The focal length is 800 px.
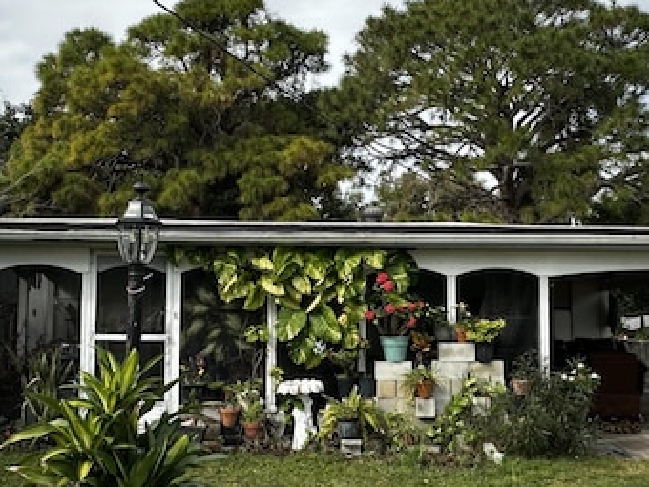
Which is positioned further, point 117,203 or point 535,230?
point 117,203

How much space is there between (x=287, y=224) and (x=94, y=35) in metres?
13.3

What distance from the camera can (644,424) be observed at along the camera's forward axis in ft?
34.2

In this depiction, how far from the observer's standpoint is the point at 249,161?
1790cm

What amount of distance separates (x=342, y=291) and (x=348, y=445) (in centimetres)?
157

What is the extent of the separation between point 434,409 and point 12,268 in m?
4.89

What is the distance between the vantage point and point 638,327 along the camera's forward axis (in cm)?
2573

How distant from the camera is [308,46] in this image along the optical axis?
65.2 feet

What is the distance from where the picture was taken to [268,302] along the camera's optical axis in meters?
8.66

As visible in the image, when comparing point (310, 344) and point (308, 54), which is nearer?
point (310, 344)

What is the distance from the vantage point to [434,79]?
16974 mm

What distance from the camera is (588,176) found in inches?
630

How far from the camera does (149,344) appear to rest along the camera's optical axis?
343 inches

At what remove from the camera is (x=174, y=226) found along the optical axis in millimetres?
8252

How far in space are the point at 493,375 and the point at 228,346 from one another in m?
2.87

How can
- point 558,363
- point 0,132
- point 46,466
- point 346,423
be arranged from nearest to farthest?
point 46,466 → point 346,423 → point 558,363 → point 0,132

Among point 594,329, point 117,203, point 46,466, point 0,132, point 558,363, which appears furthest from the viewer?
point 0,132

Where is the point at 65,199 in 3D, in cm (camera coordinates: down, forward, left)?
(-98, 1785, 575)

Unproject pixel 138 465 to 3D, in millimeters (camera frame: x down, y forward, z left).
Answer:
(930, 3391, 782)

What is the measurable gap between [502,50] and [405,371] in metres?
10.3

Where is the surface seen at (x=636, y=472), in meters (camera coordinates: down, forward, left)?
(2.07, 7.25, -2.83)

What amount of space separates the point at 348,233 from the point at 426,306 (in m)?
1.25

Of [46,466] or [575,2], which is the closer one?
[46,466]
